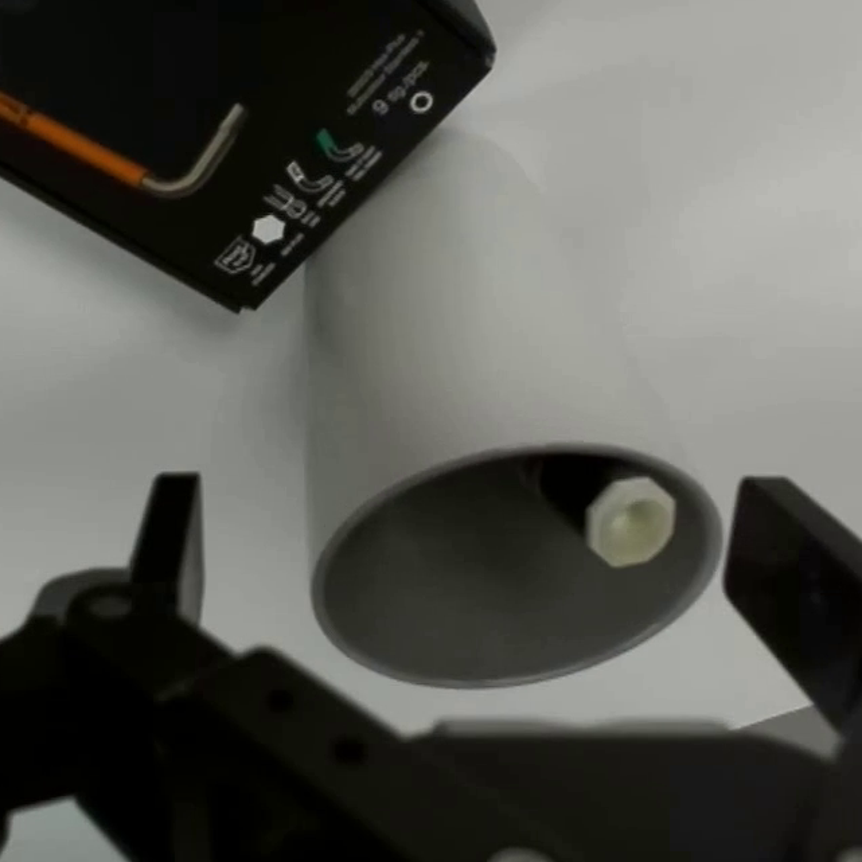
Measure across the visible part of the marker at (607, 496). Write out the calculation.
True span ≈ 1.5 cm
Opposite edges: (574, 530), (636, 468)
Span in the image = √((636 - 574)² + (530 - 468)²) = 88 px
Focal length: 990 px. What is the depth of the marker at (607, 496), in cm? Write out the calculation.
Distance from the camera = focal length · true span / span in the image = 990 · 1.5 / 88 = 16.9 cm
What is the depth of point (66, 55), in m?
0.216
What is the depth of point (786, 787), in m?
0.088
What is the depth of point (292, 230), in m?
0.251
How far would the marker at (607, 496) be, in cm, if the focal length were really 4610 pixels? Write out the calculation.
Distance from the camera = focal length · true span / span in the image = 4610 · 1.5 / 88 = 78.6 cm
